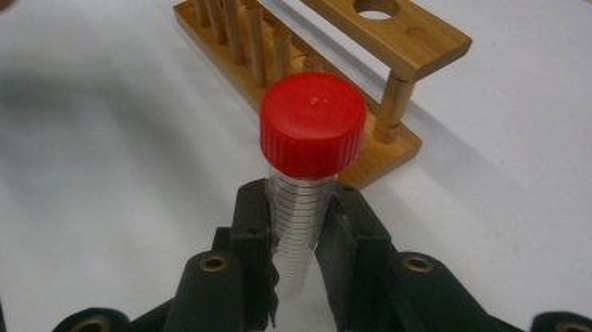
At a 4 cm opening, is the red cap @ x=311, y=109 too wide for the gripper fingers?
No

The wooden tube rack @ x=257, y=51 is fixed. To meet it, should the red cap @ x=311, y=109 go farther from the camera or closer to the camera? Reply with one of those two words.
farther

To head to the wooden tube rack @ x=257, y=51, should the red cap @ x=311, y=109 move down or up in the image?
up

